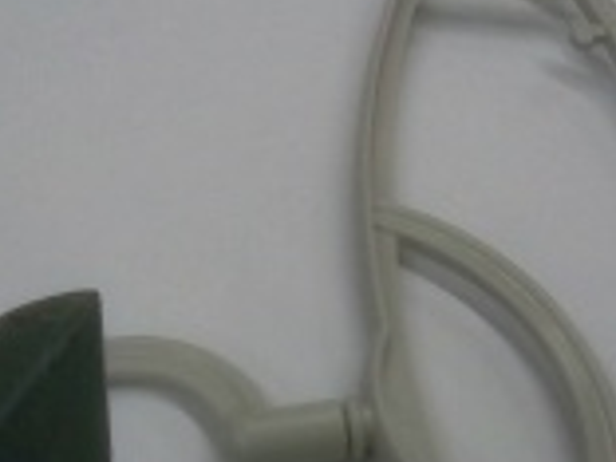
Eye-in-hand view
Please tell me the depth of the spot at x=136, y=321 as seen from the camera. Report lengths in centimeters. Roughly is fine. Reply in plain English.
In camera coordinates, the spot at x=136, y=321 has a depth of 20 centimetres.
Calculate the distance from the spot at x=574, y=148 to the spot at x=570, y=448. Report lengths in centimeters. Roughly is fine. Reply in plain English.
A string stretched from the spot at x=574, y=148 to the spot at x=570, y=448 would measure 10 centimetres.
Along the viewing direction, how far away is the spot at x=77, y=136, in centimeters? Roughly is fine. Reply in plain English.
The spot at x=77, y=136 lies at roughly 24 centimetres from the camera.
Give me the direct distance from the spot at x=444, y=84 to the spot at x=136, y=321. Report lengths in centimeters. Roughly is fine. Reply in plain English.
The spot at x=136, y=321 lies at a distance from the spot at x=444, y=84 of about 12 centimetres.
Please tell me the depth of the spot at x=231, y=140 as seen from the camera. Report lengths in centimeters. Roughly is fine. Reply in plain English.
The distance between the lens and the spot at x=231, y=140 is 24 centimetres.
